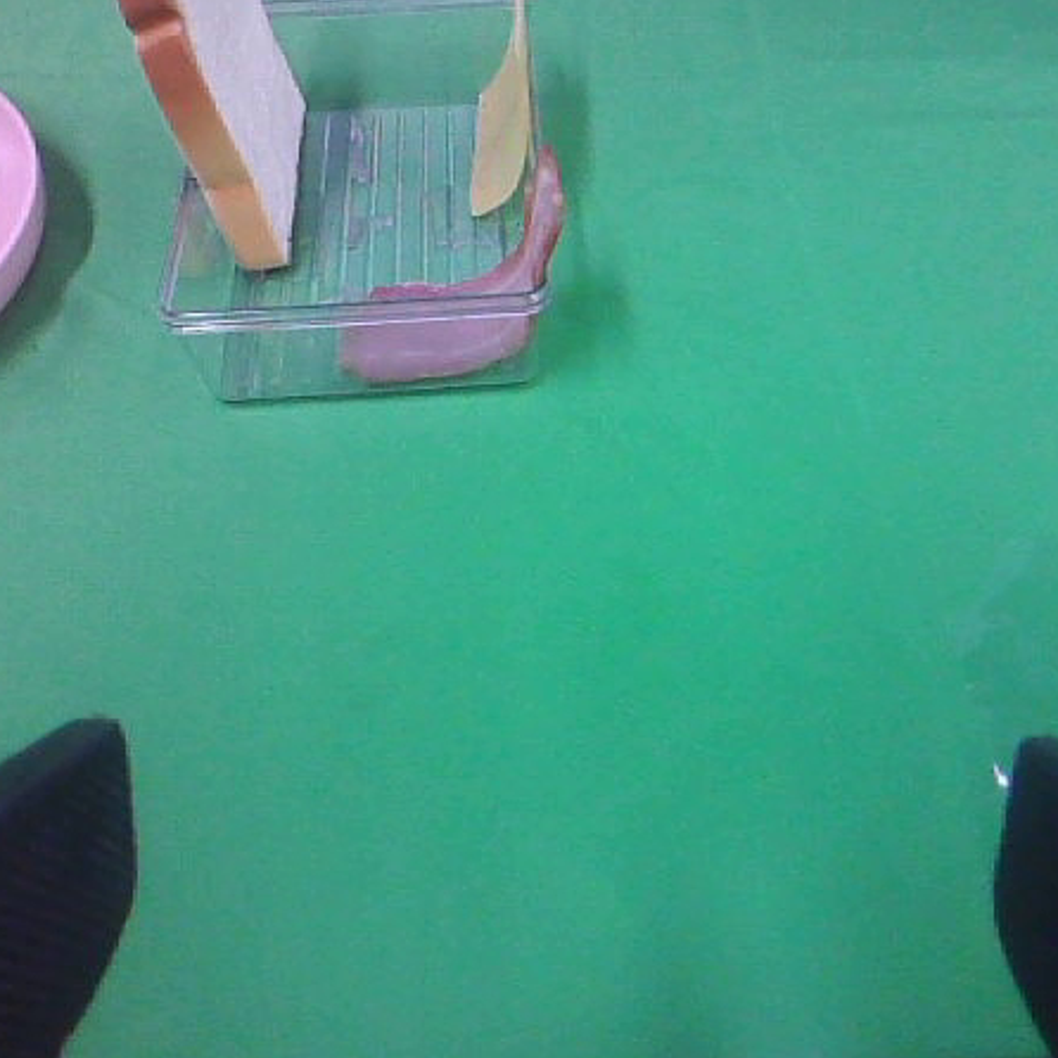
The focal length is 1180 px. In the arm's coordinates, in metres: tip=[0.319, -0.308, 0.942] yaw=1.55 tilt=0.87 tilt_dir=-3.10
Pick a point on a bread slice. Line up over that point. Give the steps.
Bread slice: pixel (214, 62)
Spot straight below the gripper: (616, 1028)
Error right in the image ~ -0.133 m
Error up in the image ~ 0.305 m
Image right, in the arm's axes = (cos(yaw), sin(yaw)) = (cos(1.55), sin(1.55)) = (0.021, 1.000)
Image up, in the arm's axes = (-sin(yaw), cos(yaw)) = (-1.000, 0.021)
Move = error right * image right + error up * image up = -0.133 * (0.021, 1.000) + 0.305 * (-1.000, 0.021) = (-0.308, -0.127) m
Target = tip + move = (0.319, -0.308) + (-0.308, -0.127) = (0.011, -0.435) m
Length of the move = sqrt((-0.308)**2 + (-0.127)**2) = 0.333 m
Lined up before moving (within 0.02 m)? 0.333 >= 0.02, so no
